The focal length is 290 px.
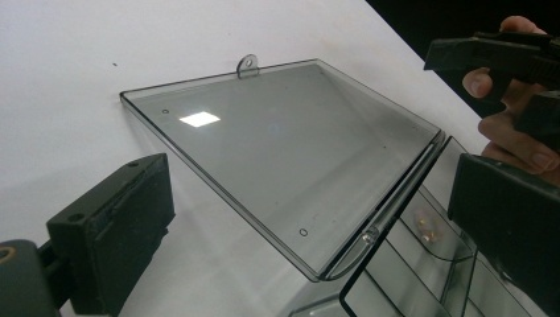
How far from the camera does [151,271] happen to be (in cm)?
10.6

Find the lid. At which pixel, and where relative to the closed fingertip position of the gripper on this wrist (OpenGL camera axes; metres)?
(278, 152), offset (-0.011, 0.010, -0.062)

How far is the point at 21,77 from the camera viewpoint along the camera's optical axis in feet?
0.398

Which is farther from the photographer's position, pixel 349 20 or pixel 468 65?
pixel 349 20

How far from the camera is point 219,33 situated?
0.215 m

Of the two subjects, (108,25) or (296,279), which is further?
(108,25)

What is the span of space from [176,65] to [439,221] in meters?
0.218

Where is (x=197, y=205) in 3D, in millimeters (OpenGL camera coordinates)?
(-37, -21, -129)

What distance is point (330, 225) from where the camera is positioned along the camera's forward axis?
160 millimetres

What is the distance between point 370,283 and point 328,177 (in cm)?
6.5

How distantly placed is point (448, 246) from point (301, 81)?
16.6 centimetres

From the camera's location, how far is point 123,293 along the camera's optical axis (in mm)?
63

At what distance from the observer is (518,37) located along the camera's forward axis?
9.13 inches

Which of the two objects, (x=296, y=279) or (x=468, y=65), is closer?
(x=296, y=279)

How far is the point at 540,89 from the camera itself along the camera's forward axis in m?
0.230

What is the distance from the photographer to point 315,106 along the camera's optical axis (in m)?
0.224

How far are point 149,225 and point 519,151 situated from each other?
0.282m

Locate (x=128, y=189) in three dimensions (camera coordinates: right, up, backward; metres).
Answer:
(-0.034, -0.007, -0.065)
